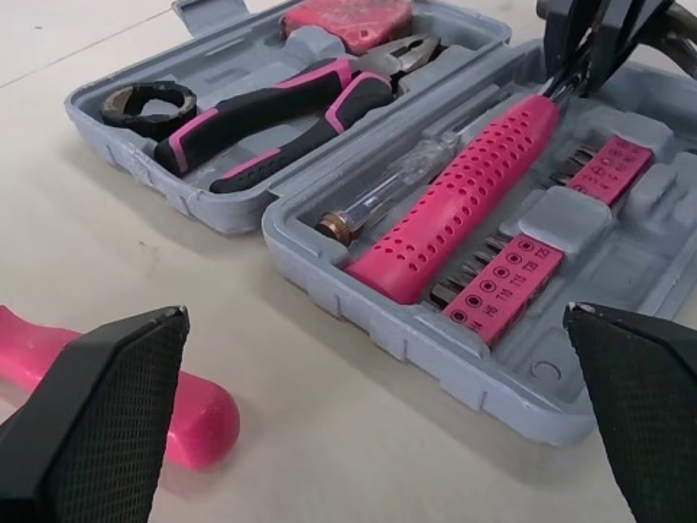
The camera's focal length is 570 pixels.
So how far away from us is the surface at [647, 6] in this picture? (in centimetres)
approximately 20.3cm

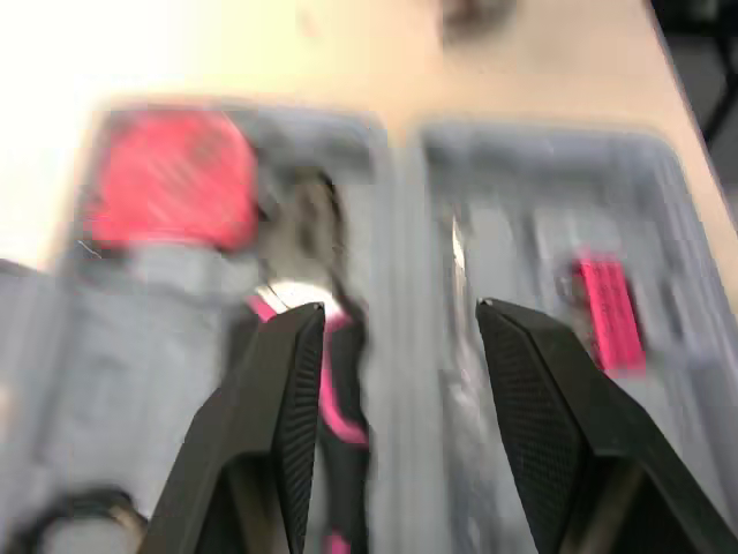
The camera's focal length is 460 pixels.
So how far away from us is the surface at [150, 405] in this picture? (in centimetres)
approximately 14.9cm

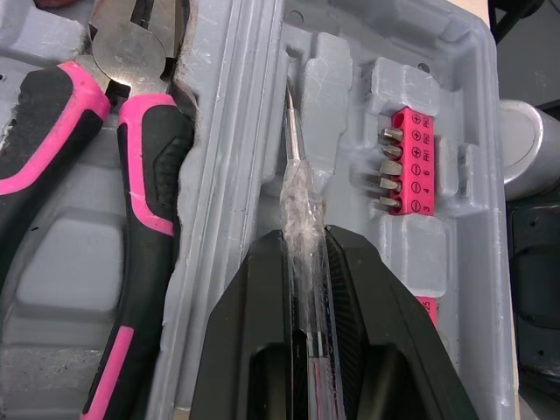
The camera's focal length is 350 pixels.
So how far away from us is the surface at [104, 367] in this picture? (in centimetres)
approximately 8.5cm

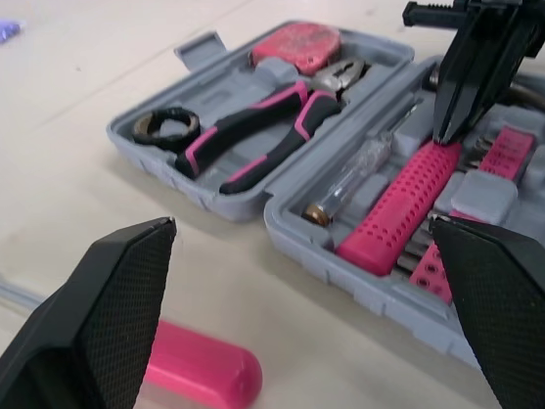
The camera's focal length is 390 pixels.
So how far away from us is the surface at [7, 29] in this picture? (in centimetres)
approximately 44.1cm

